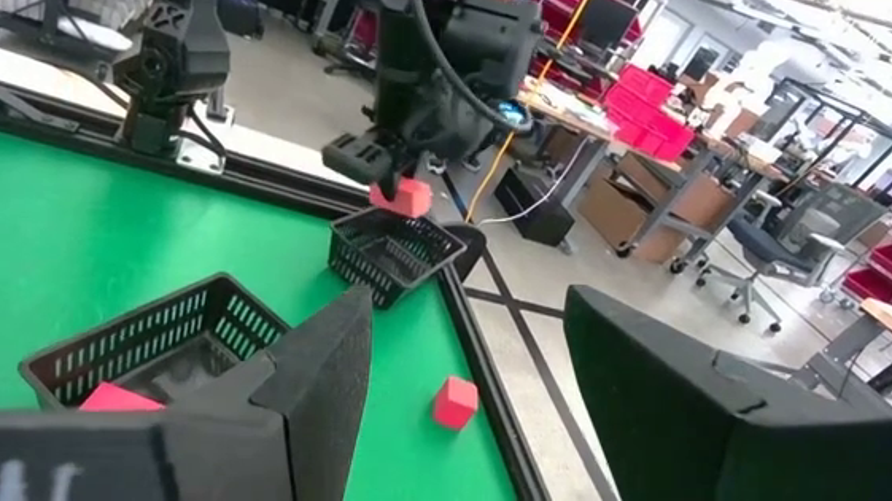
From the viewpoint of this photo, the block at (457, 403) is 17.7 inches away.
The vertical component of the block at (457, 403)'s offset from the gripper axis, in the wrist image, is 10.1 inches down.
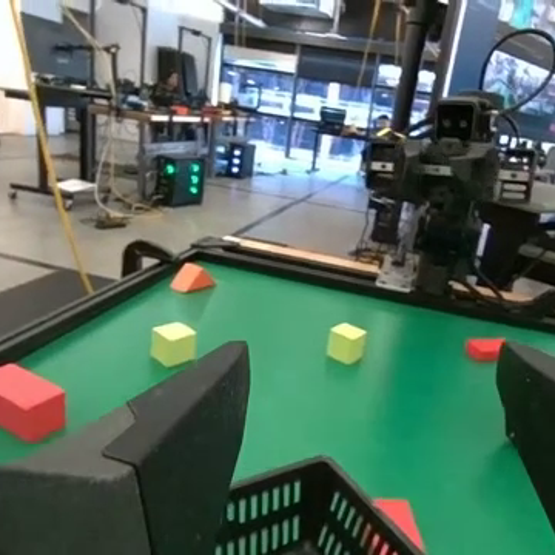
From the viewpoint of this photo, the red block at (17, 400) is 13.7 inches away.
The vertical component of the red block at (17, 400)'s offset from the gripper axis, in the wrist image, is 5.5 inches down.
